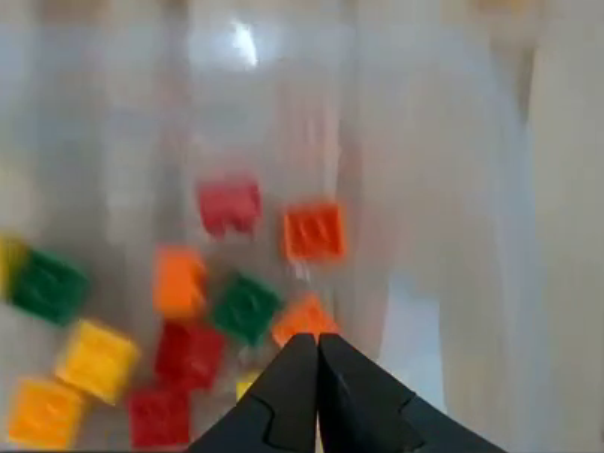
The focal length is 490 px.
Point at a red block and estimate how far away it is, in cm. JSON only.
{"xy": [160, 420], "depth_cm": 25.9}
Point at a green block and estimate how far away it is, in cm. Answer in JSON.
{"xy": [247, 307], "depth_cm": 25.8}
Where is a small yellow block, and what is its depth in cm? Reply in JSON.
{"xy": [48, 404], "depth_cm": 25.1}
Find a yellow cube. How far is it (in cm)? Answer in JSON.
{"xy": [100, 359], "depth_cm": 25.0}
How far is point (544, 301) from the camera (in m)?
0.304
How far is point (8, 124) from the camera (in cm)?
26.4
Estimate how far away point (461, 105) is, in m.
0.295
